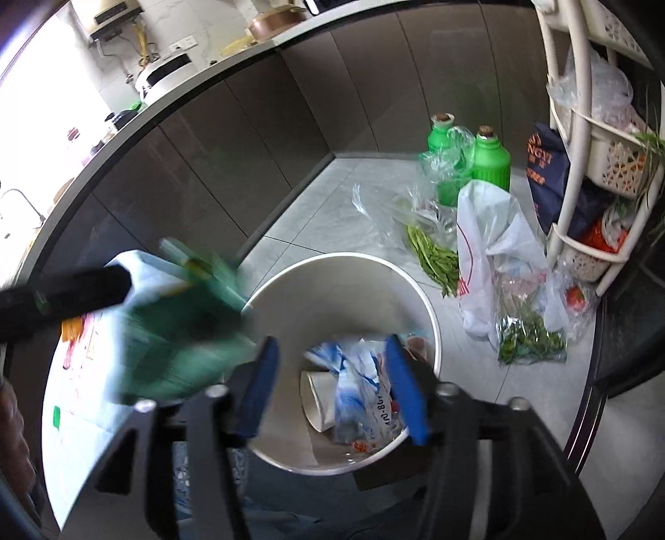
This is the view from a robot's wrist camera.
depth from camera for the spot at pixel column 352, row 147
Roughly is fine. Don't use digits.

one hundred twenty-three centimetres

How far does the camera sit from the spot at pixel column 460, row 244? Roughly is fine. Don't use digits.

fifty-six centimetres

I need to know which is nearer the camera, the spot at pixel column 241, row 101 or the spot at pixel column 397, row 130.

the spot at pixel column 241, row 101

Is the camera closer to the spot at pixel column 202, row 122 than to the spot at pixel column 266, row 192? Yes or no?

yes

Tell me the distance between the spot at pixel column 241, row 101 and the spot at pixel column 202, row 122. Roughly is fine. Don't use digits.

twenty centimetres

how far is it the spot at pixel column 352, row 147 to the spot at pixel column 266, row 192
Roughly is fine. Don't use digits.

fifty-two centimetres

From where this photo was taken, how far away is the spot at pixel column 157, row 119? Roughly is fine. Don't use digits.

sixty-two centimetres

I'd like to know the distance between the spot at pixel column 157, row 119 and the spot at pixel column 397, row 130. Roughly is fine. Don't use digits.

ninety-nine centimetres

